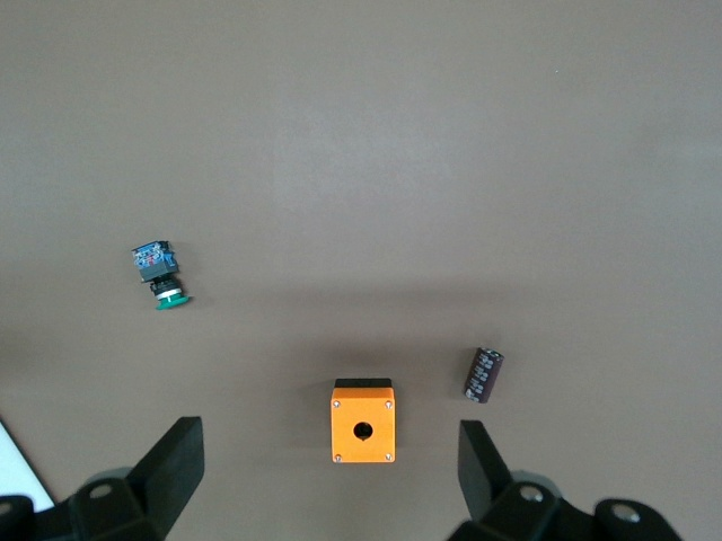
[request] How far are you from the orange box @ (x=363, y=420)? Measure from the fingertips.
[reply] 351 mm
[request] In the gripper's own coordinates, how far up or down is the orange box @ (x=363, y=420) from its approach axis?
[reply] down: 148 mm
